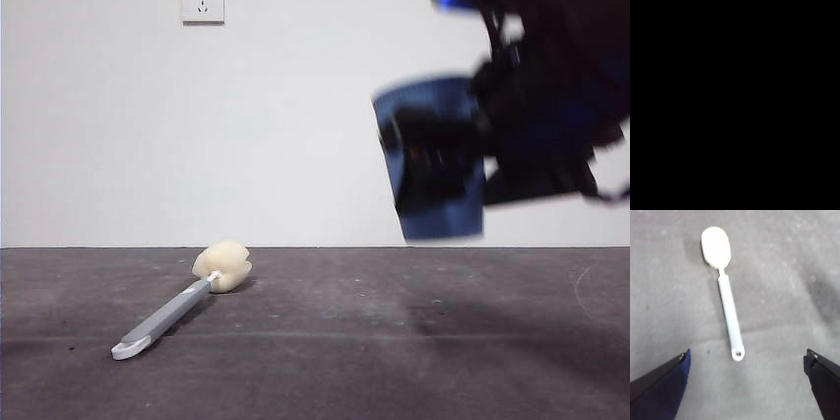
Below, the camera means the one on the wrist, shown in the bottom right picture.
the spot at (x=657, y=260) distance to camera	16.3 inches
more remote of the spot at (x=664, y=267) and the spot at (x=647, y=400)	the spot at (x=664, y=267)
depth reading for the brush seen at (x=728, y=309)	14.6 inches
